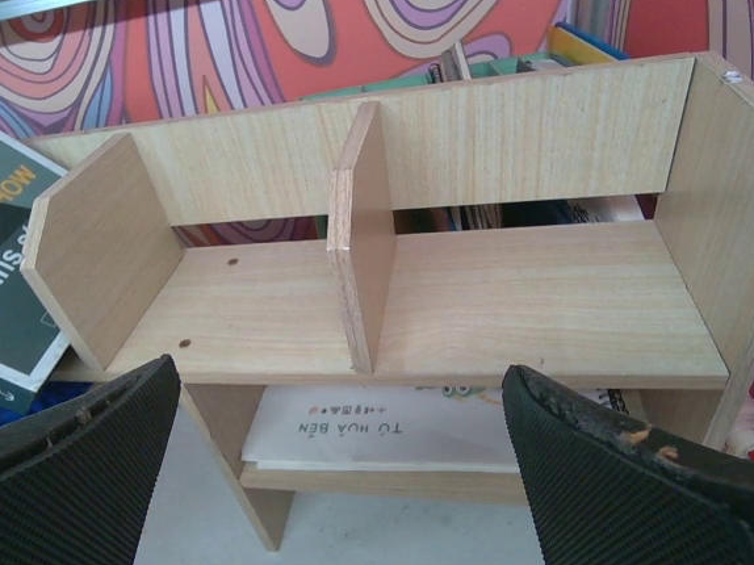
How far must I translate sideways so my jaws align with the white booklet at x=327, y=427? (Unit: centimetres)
1.4 cm to the left

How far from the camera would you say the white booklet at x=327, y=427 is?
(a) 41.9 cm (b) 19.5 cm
a

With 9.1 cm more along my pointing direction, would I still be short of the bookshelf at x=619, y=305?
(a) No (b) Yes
b

